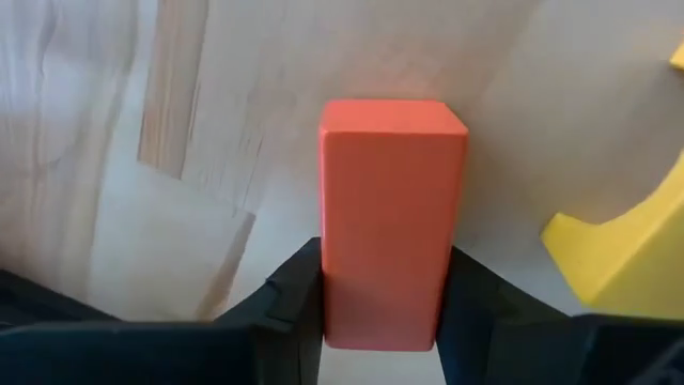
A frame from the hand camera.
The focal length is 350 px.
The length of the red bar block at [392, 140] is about 6.5 cm.
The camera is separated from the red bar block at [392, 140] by 6.9 cm.
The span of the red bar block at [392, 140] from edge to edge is 2.9 cm.
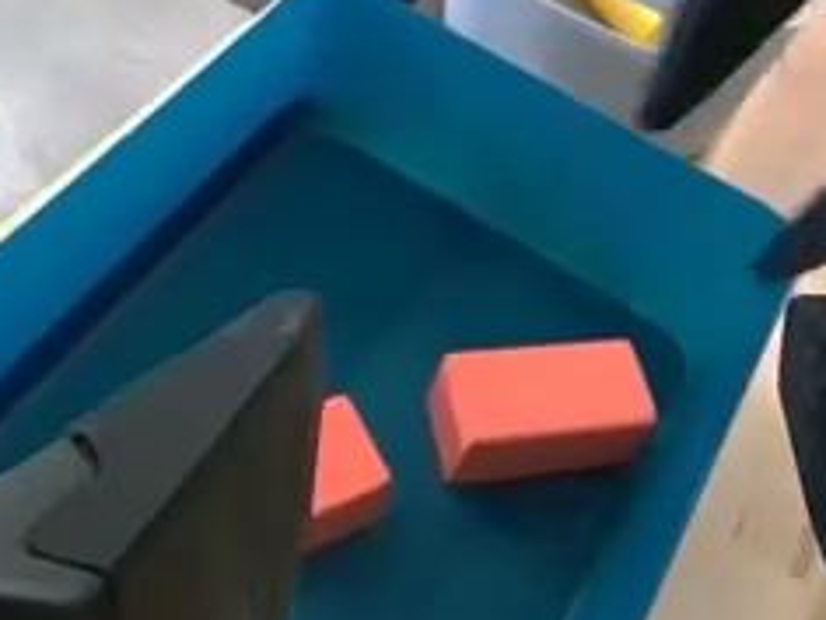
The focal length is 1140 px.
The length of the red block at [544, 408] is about 6.5 cm.
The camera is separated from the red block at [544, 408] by 33.2 cm.
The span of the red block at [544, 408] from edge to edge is 3.7 cm.
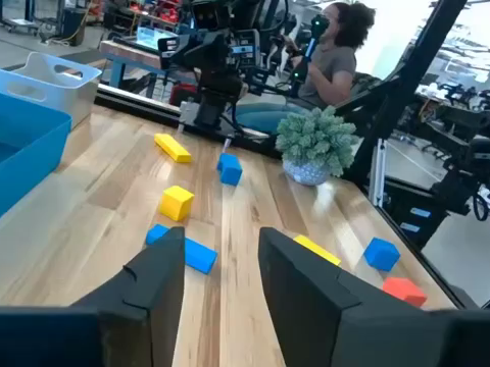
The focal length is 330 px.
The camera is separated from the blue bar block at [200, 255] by 34.6 cm.
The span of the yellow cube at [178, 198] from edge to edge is 3.7 cm.
